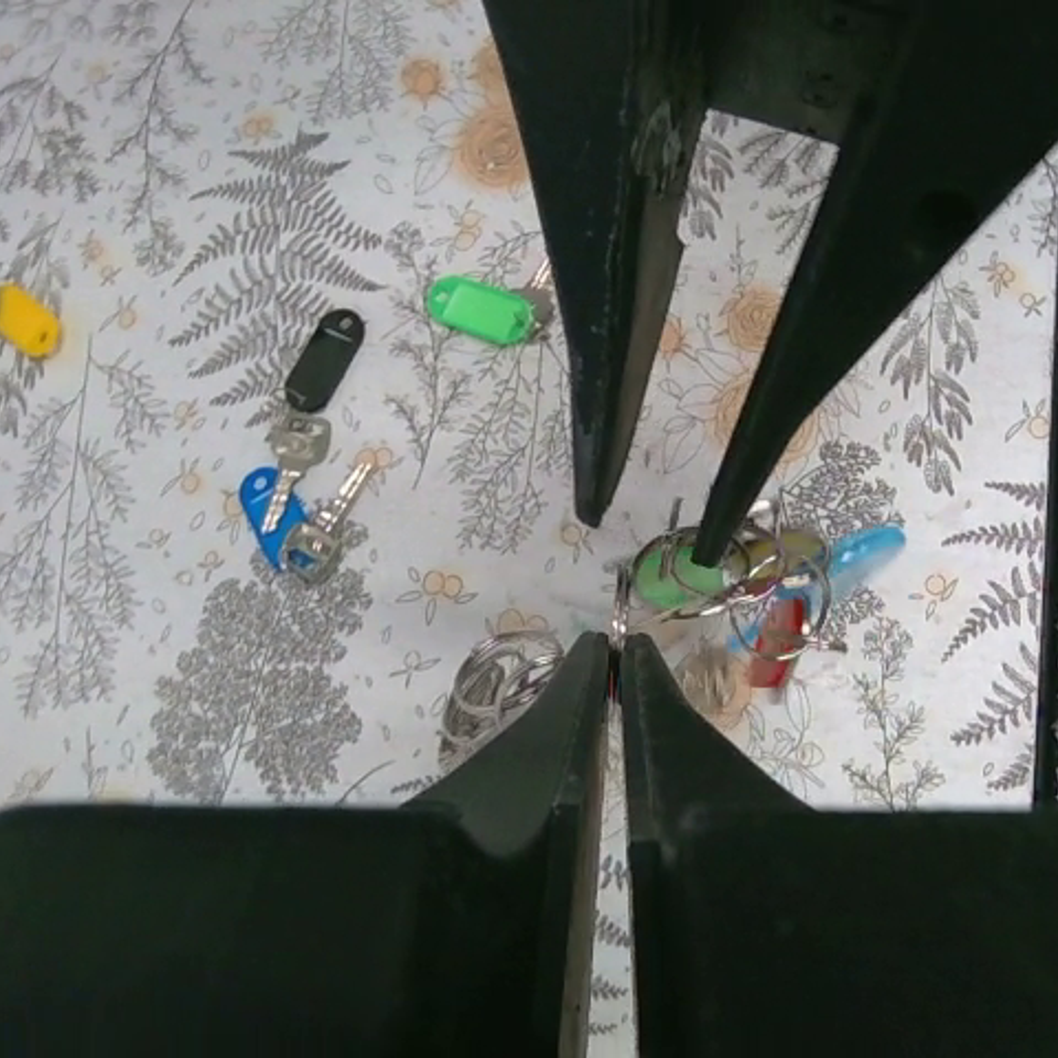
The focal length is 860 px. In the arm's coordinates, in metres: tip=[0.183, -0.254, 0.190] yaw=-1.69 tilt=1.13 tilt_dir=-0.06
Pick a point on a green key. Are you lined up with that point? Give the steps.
Green key: pixel (461, 303)
Spot straight below the gripper: (678, 708)
Error right in the image ≈ -0.090 m
Error up in the image ≈ 0.168 m
Image right, in the arm's axes = (cos(yaw), sin(yaw)) = (cos(-1.69), sin(-1.69)) = (-0.119, -0.993)
Image up, in the arm's axes = (-sin(yaw), cos(yaw)) = (0.993, -0.119)
Move = error right * image right + error up * image up = -0.090 * (-0.119, -0.993) + 0.168 * (0.993, -0.119) = (0.178, 0.069) m
New position = tip + move = (0.183, -0.254) + (0.178, 0.069) = (0.361, -0.185) m
Length of the move = sqrt(0.178^2 + 0.069^2) = 0.191 m
Lined up (within 0.02 m)? 0.191 >= 0.02, so no
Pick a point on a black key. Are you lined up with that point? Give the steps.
Black key: pixel (309, 386)
Spot straight below the gripper: (678, 708)
Error right in the image ≈ -0.154 m
Error up in the image ≈ 0.134 m
Image right, in the arm's axes = (cos(yaw), sin(yaw)) = (cos(-1.69), sin(-1.69)) = (-0.119, -0.993)
Image up, in the arm's axes = (-sin(yaw), cos(yaw)) = (0.993, -0.119)
Move = error right * image right + error up * image up = -0.154 * (-0.119, -0.993) + 0.134 * (0.993, -0.119) = (0.151, 0.137) m
New position = tip + move = (0.183, -0.254) + (0.151, 0.137) = (0.334, -0.117) m
Length of the move = sqrt(0.151^2 + 0.137^2) = 0.204 m
Lined up (within 0.02 m)? 0.204 >= 0.02, so no
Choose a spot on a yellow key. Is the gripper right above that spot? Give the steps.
Yellow key: pixel (25, 325)
Spot straight below the gripper: (678, 708)
Error right in the image ≈ -0.293 m
Error up in the image ≈ 0.169 m
Image right, in the arm's axes = (cos(yaw), sin(yaw)) = (cos(-1.69), sin(-1.69)) = (-0.119, -0.993)
Image up, in the arm's axes = (-sin(yaw), cos(yaw)) = (0.993, -0.119)
Move = error right * image right + error up * image up = -0.293 * (-0.119, -0.993) + 0.169 * (0.993, -0.119) = (0.203, 0.271) m
New position = tip + move = (0.183, -0.254) + (0.203, 0.271) = (0.386, 0.017) m
Length of the move = sqrt(0.203^2 + 0.271^2) = 0.339 m
Lined up (within 0.02 m)? 0.339 >= 0.02, so no
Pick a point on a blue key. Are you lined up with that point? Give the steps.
Blue key: pixel (256, 490)
Spot straight below the gripper: (678, 708)
Error right in the image ≈ -0.175 m
Error up in the image ≈ 0.089 m
Image right, in the arm's axes = (cos(yaw), sin(yaw)) = (cos(-1.69), sin(-1.69)) = (-0.119, -0.993)
Image up, in the arm's axes = (-sin(yaw), cos(yaw)) = (0.993, -0.119)
Move = error right * image right + error up * image up = -0.175 * (-0.119, -0.993) + 0.089 * (0.993, -0.119) = (0.109, 0.163) m
New position = tip + move = (0.183, -0.254) + (0.109, 0.163) = (0.292, -0.091) m
Length of the move = sqrt(0.109^2 + 0.163^2) = 0.196 m
Lined up (within 0.02 m)? 0.196 >= 0.02, so no
